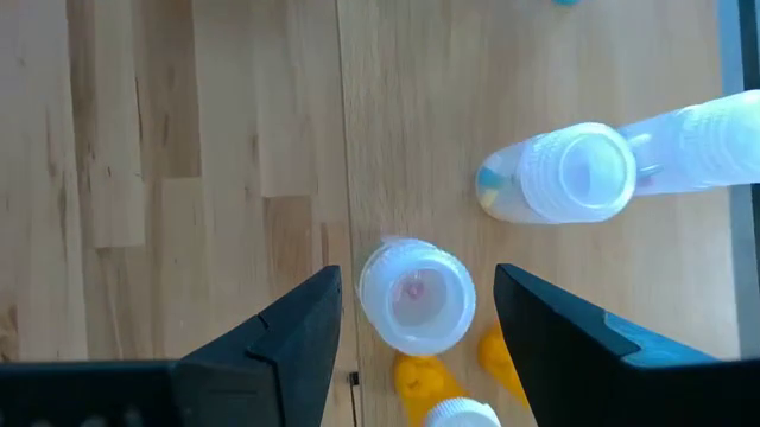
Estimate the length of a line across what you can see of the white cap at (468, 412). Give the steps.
Real size ≈ 1.9 cm
Edges: (430, 412), (494, 412)
Apparent size = 494 − 430 = 64 px
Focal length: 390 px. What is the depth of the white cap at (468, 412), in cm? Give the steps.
Depth = focal length × real size / apparent size = 390 × 1.9 / 64 = 11.6 cm
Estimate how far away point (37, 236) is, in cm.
27.5
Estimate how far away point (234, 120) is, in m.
0.299
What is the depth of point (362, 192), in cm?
16.8
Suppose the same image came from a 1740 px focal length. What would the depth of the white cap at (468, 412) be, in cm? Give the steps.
Depth = focal length × real size / apparent size = 1740 × 1.9 / 64 = 51.7 cm
